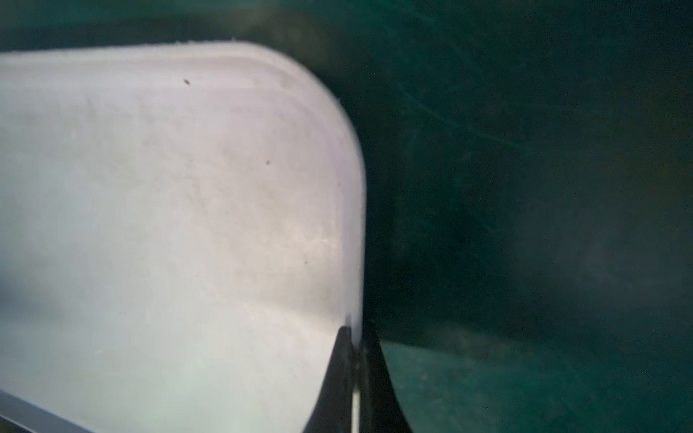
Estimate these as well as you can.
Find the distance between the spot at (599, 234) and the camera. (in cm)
~6.7 centimeters
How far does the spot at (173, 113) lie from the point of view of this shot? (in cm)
~7.8 centimeters
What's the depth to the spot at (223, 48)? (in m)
~0.068 meters
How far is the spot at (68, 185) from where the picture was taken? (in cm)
~9.9 centimeters
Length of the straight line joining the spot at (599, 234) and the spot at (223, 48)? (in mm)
~115 millimeters
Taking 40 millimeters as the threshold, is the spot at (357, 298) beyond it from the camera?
Yes
